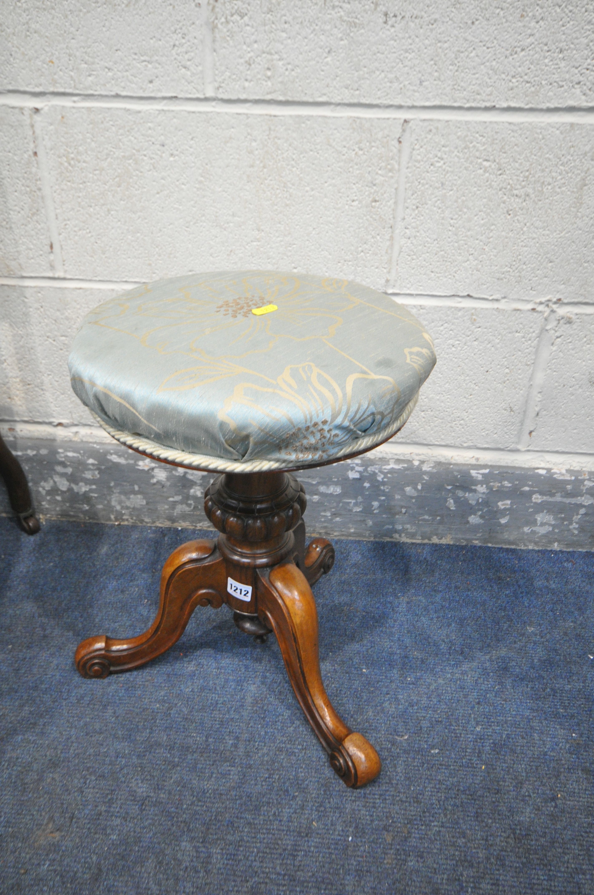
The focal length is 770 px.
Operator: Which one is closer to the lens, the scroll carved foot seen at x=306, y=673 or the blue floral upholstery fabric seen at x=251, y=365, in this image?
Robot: The blue floral upholstery fabric
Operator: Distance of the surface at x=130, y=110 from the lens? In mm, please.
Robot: 972 mm
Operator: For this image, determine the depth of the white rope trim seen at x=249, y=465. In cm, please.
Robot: 68.4 cm
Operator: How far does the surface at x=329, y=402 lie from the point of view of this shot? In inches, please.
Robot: 26.5 in
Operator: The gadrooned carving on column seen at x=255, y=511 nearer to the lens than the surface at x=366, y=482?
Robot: Yes
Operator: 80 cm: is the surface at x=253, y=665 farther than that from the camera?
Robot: Yes
